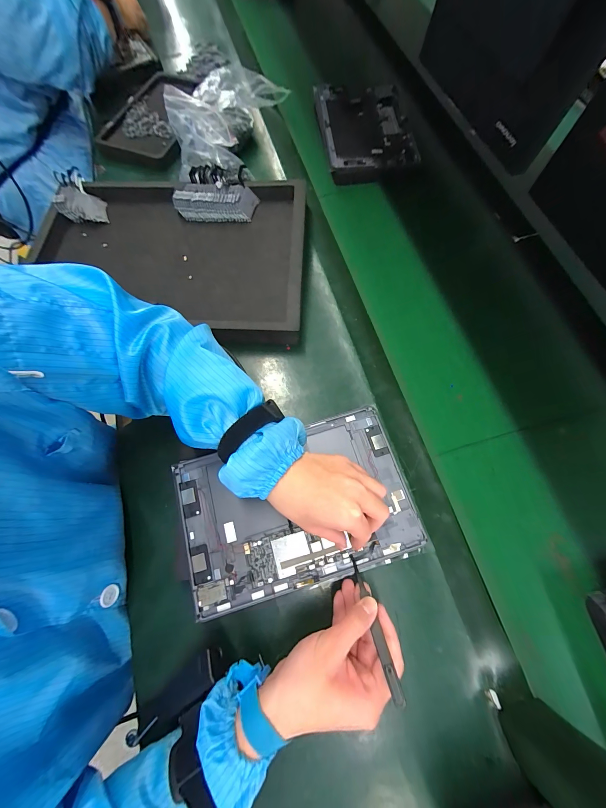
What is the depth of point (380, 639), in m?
0.273
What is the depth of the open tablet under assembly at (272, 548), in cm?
34.2
